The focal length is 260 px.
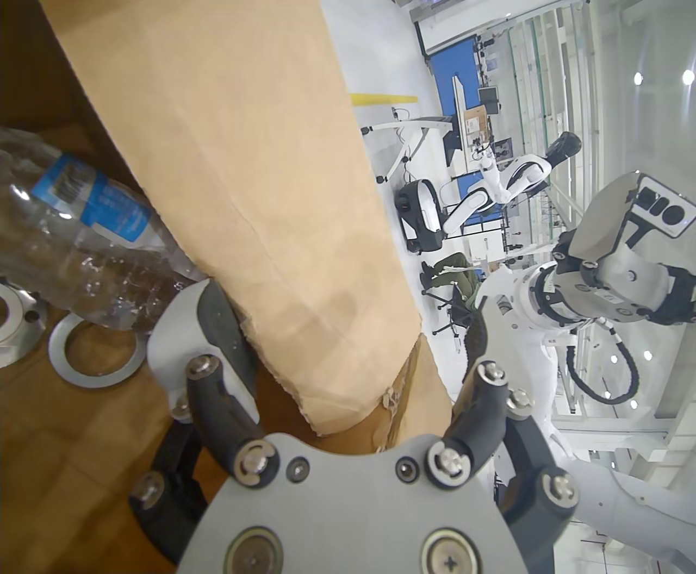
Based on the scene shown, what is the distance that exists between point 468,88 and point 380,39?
3.331 meters

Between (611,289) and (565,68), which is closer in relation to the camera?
(611,289)

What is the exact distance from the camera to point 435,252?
142.38 inches

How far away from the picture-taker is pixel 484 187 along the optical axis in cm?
226.5

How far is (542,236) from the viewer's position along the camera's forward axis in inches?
313.00

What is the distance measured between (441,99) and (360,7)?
3586 mm

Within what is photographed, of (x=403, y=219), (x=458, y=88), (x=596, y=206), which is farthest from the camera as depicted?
(x=403, y=219)

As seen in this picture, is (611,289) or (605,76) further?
(605,76)

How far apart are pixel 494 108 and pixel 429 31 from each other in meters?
2.770

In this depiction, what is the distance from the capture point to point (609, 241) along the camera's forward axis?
166mm

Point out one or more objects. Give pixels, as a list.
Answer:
- crumpled clear bottle (81, 228)

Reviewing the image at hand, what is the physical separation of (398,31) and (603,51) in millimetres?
5488

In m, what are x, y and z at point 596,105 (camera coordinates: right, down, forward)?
(5.907, -4.460, 5.744)

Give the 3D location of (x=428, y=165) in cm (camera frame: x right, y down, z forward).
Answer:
(106.6, -175.4, 372.5)

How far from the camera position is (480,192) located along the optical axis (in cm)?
226.4

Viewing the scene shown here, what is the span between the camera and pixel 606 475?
35.7 cm

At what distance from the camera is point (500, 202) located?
2040 millimetres

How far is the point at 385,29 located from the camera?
10.070 ft
